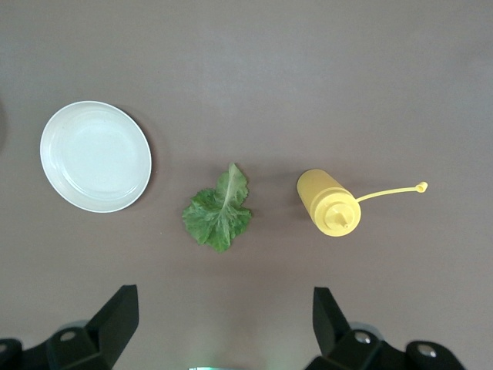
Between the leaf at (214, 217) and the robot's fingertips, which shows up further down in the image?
The robot's fingertips.
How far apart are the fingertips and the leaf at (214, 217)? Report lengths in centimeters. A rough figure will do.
39 cm.
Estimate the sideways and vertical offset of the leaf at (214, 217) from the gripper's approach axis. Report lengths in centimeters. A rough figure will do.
Left: 5 cm, down: 4 cm.
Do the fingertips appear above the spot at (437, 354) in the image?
Yes.
